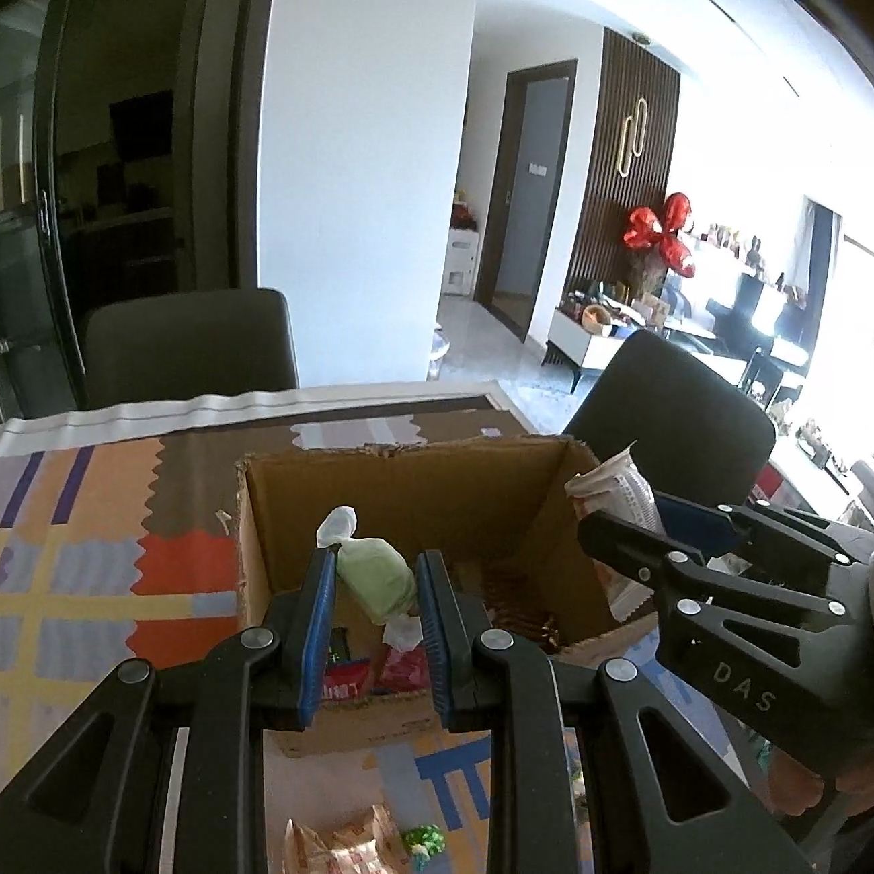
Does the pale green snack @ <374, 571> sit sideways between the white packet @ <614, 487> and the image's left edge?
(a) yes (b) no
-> (a)
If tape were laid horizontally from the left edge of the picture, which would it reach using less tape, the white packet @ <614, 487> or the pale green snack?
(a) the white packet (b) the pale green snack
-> (b)
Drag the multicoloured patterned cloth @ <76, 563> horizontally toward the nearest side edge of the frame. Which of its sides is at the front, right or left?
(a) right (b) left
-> (b)
